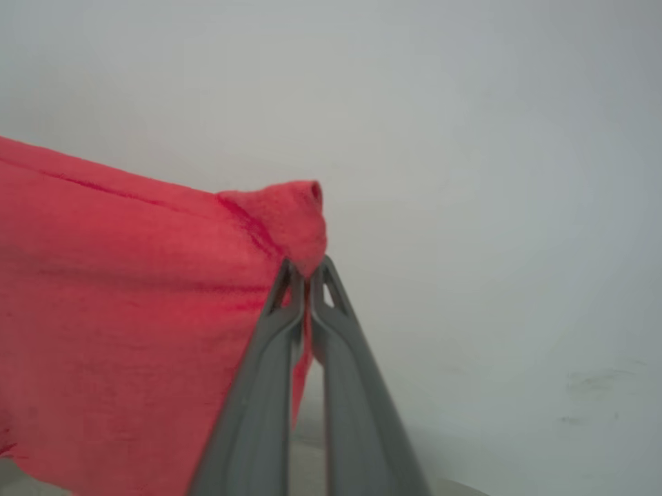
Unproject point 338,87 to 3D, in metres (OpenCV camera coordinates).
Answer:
(0.007, -0.154, 0.323)

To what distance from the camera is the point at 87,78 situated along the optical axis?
1.063 ft

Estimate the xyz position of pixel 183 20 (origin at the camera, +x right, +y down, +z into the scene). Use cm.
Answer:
(-13.7, -21.3, 29.8)

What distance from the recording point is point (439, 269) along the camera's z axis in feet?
1.357

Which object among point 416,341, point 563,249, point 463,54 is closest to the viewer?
point 463,54

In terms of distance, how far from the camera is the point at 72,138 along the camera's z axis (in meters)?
0.355

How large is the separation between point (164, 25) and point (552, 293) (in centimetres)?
51.3

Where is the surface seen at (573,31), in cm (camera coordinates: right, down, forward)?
(21.7, -19.4, 30.7)

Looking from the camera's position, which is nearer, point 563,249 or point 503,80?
point 503,80

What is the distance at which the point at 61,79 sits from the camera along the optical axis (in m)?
0.325

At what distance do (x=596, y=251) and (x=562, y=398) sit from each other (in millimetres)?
252

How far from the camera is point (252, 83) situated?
0.322 m

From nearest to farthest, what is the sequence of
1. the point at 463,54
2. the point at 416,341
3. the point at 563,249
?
the point at 463,54
the point at 563,249
the point at 416,341

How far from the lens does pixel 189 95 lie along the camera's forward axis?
32.9cm

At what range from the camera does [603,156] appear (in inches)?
13.58

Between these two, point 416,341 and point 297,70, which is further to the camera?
point 416,341

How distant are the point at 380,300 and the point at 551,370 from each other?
10.44 inches

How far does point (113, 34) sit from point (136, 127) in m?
0.090

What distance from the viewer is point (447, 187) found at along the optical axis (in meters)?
0.364

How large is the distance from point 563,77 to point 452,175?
0.127m

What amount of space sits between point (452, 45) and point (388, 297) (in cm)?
28.1

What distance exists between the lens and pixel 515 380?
0.499 metres

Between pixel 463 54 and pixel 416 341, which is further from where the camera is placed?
pixel 416 341
